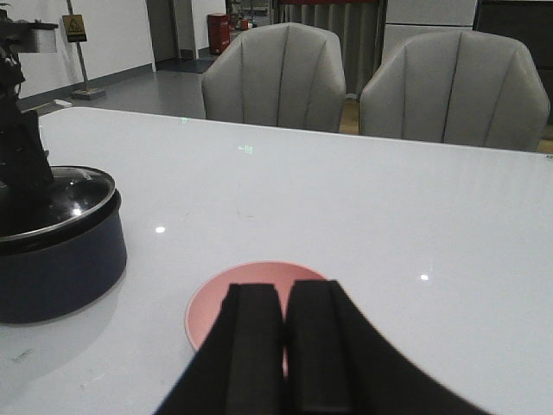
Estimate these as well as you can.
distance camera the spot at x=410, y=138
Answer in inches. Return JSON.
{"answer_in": 49.2}
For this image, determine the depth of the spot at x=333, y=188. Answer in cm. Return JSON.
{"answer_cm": 68.0}
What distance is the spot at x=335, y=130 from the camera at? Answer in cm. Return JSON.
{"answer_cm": 127.2}
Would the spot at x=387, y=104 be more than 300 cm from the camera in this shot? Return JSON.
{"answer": false}
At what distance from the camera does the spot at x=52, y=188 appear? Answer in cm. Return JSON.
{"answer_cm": 44.2}
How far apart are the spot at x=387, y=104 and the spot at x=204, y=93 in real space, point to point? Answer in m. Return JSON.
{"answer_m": 0.579}
